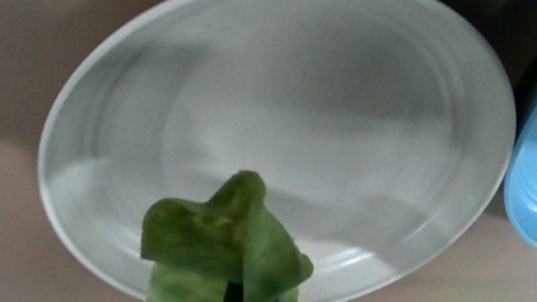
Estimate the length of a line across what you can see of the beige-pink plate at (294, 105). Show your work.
Actual span ≈ 18.6 cm
Edges: (46, 122), (509, 153)
Apparent span = √((509 - 46)² + (153 - 122)²) = 464 px
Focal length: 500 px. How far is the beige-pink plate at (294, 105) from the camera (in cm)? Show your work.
Depth = focal length × actual span / apparent span = 500 × 18.6 / 464 = 20.0 cm
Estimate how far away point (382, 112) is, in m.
0.21
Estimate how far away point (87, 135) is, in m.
0.19
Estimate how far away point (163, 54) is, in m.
0.18
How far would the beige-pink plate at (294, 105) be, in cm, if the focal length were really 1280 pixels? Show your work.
Depth = focal length × actual span / apparent span = 1280 × 18.6 / 464 = 51.3 cm
